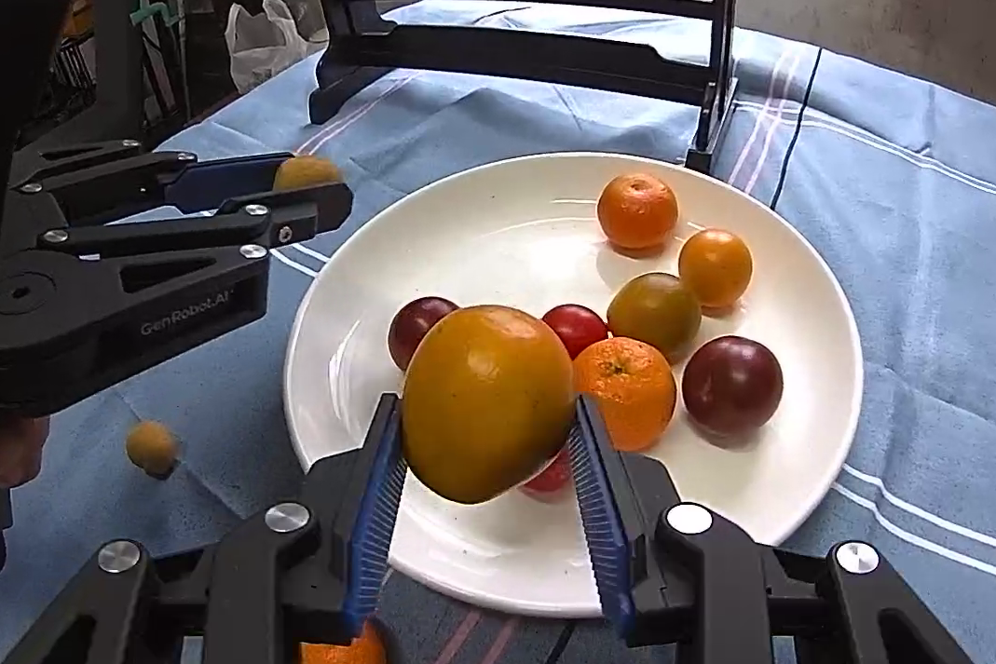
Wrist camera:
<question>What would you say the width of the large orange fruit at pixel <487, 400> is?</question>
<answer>3.3 cm</answer>
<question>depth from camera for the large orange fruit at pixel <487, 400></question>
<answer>10.1 cm</answer>
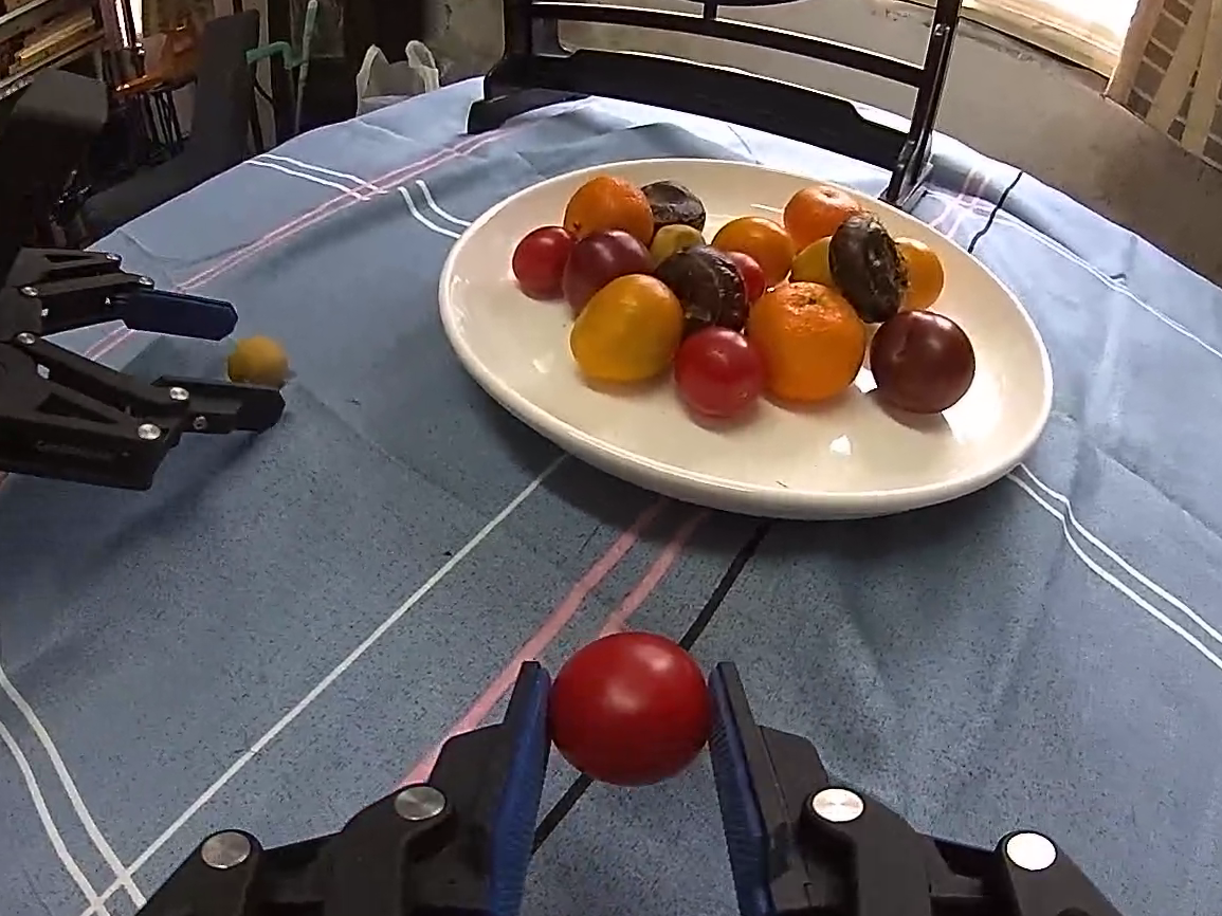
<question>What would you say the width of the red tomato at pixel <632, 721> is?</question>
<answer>3.1 cm</answer>
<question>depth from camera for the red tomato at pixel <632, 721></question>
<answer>11.3 cm</answer>
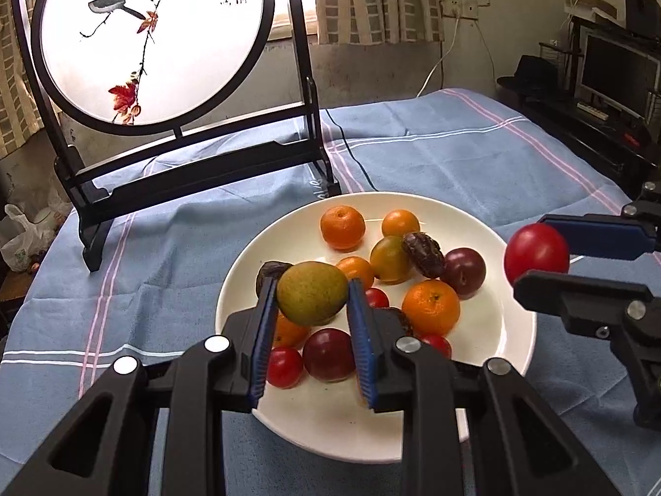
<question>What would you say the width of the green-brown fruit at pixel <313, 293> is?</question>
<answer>2.7 cm</answer>
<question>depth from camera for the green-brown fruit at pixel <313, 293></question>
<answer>10.6 cm</answer>
